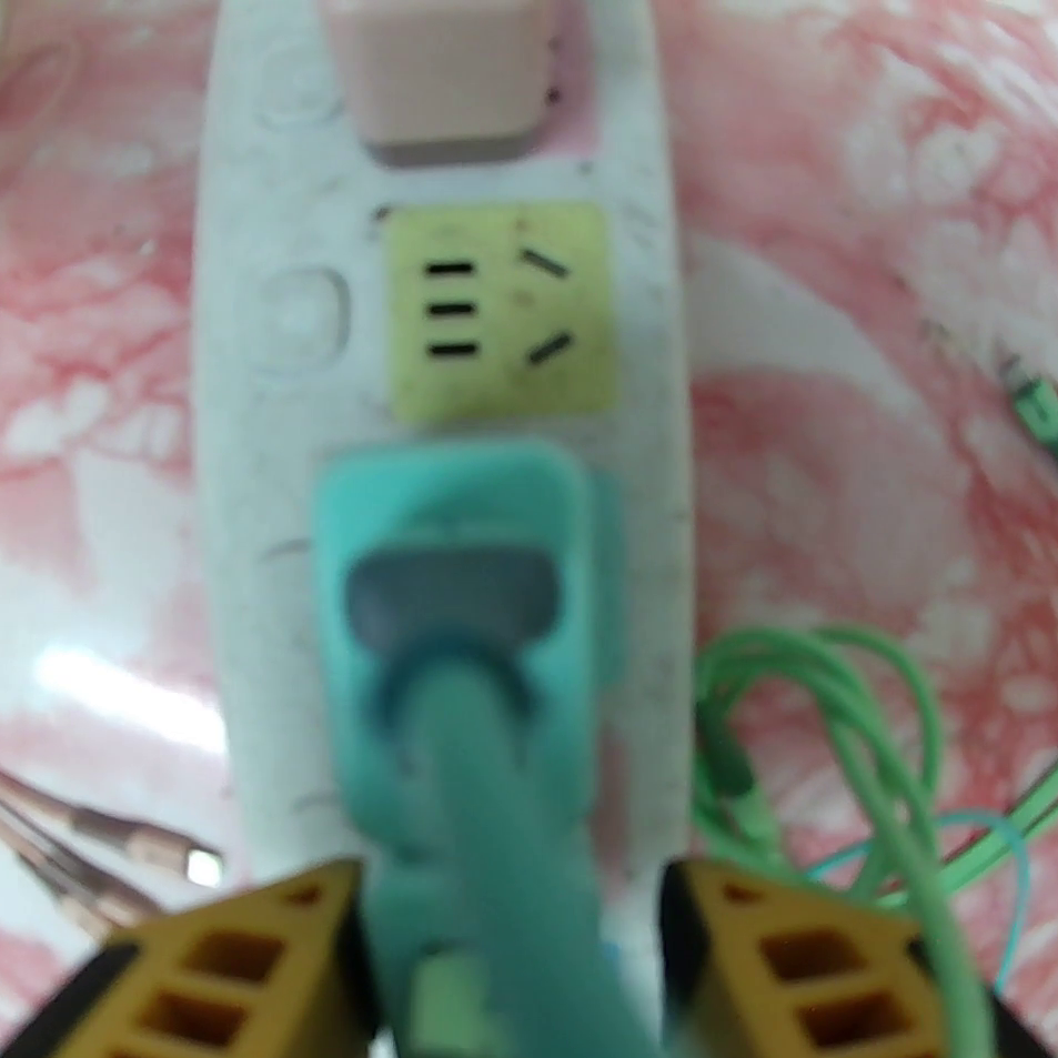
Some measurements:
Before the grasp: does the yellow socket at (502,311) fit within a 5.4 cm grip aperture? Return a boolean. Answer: true
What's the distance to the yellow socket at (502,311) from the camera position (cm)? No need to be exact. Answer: I'd say 11 cm.
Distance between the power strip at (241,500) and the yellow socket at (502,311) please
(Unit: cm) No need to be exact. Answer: ~5 cm
